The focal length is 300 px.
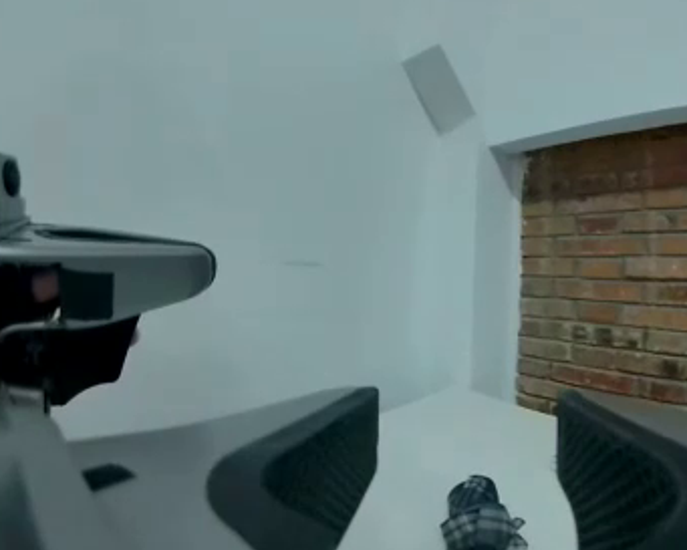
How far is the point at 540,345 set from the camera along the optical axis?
72.2cm

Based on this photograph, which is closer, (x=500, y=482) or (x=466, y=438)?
(x=500, y=482)

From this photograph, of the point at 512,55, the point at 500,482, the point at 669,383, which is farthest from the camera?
the point at 512,55

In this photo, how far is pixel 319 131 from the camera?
0.66 metres

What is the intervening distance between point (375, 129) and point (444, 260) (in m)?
0.39

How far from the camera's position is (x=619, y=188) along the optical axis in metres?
0.52

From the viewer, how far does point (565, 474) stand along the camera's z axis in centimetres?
6.9

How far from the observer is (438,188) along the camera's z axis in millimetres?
813

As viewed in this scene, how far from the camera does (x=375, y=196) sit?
0.74 metres

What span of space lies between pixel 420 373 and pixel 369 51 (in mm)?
888

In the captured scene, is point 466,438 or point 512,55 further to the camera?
point 512,55

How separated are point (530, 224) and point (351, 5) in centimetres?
80.4

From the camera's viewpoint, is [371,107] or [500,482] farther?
[371,107]

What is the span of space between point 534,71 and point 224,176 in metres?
0.77

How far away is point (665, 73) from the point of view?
0.979 ft

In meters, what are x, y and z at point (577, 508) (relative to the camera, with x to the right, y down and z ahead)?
(0.060, 0.073, 0.060)

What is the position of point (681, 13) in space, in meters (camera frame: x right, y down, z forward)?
(0.654, -0.575, 0.229)

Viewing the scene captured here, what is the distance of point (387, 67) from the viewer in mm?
728

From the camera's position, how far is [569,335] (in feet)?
2.13

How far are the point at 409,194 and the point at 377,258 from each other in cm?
20.1

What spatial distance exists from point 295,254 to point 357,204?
0.619ft

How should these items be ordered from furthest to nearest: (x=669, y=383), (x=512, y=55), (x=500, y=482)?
(x=512, y=55) > (x=669, y=383) > (x=500, y=482)

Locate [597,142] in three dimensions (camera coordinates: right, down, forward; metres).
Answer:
(0.645, -0.357, 0.562)
